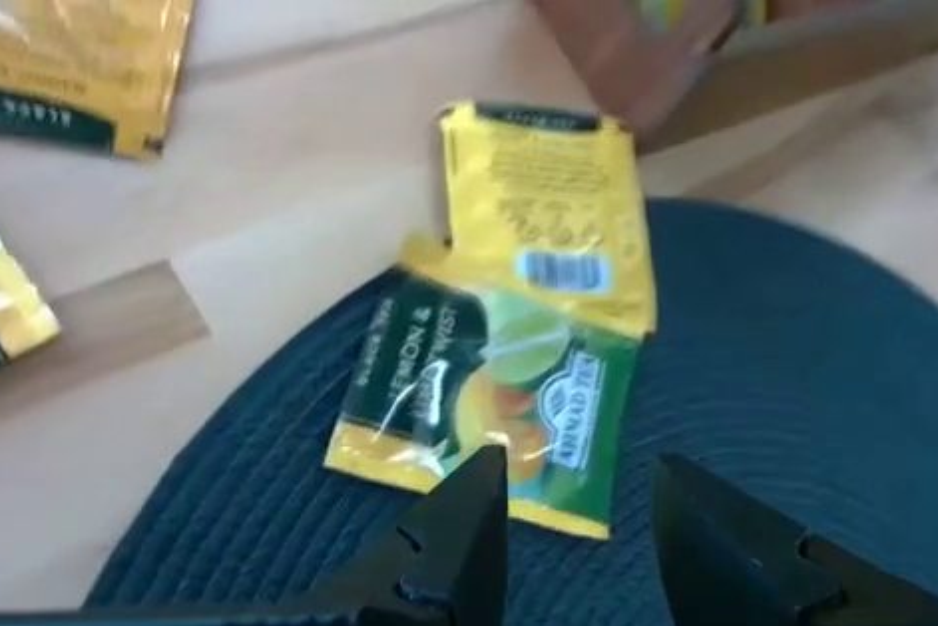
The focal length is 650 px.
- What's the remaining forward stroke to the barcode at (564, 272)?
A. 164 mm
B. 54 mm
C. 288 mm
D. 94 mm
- D
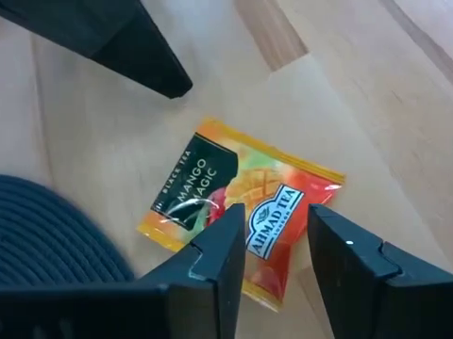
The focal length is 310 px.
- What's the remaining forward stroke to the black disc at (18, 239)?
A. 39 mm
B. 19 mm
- A
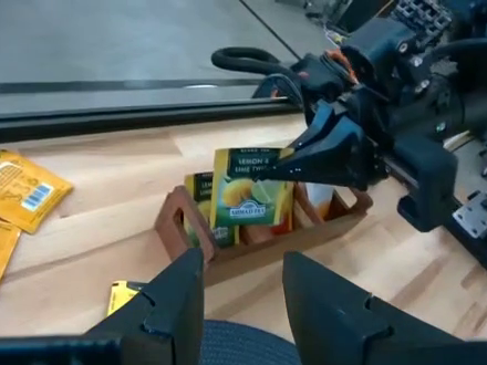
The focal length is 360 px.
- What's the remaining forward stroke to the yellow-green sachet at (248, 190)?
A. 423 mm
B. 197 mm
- B
